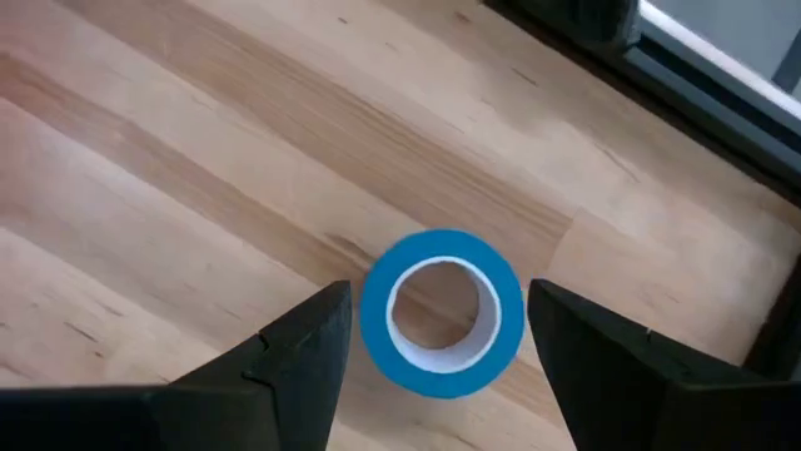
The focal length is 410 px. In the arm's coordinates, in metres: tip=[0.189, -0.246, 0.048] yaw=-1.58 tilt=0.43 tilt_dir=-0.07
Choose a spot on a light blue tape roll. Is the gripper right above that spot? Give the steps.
Light blue tape roll: at (441, 312)
Where the gripper would land: (429, 280)
Offset right in the image: about 0.005 m
Offset up in the image: about -0.013 m
Image right, in the arm's axes = (cos(yaw), sin(yaw)) = (cos(-1.58), sin(-1.58)) = (-0.009, -1.000)
Image up, in the arm's axes = (-sin(yaw), cos(yaw)) = (1.000, -0.009)
Move = offset right * image right + offset up * image up = 0.005 * (-0.009, -1.000) + (-0.013) * (1.000, -0.009) = (-0.013, -0.005) m
New position = tip + move = (0.189, -0.246) + (-0.013, -0.005) = (0.176, -0.251) m
Length of the move = sqrt((-0.013)^2 + (-0.005)^2) = 0.014 m
Lined up (within 0.02 m)? 0.014 < 0.02, so yes
